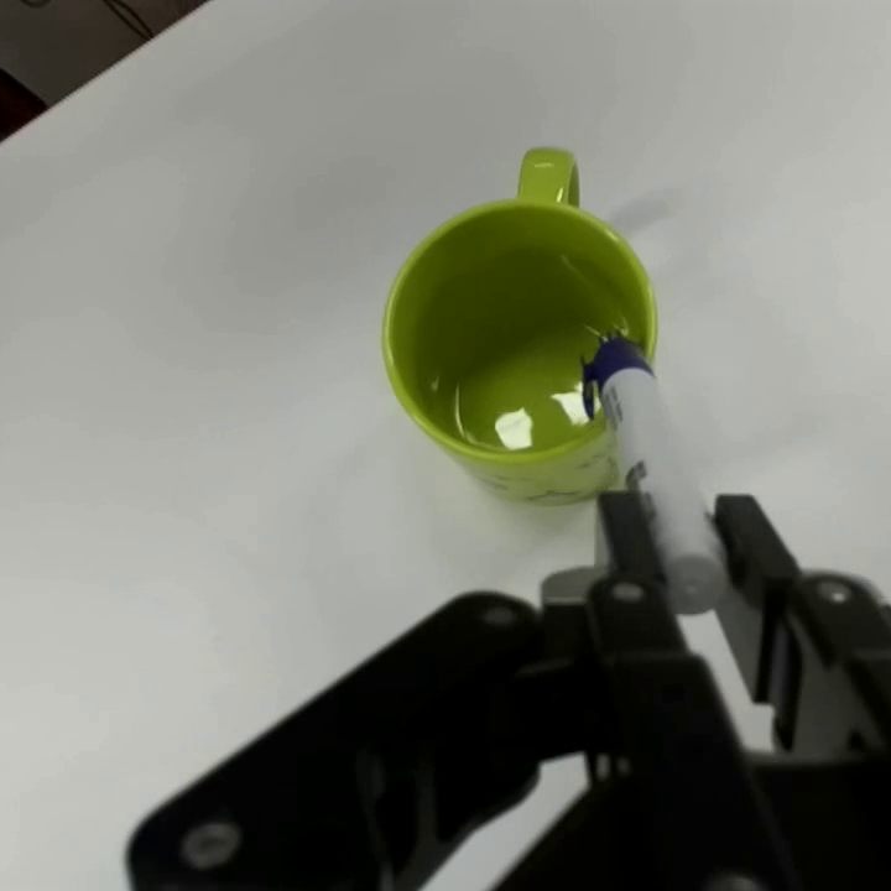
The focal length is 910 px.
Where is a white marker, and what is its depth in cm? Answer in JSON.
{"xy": [688, 542], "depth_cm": 15.6}
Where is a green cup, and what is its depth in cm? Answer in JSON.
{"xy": [522, 282], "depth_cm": 31.7}
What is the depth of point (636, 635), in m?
0.117
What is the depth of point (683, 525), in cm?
16.1
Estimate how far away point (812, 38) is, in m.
0.388
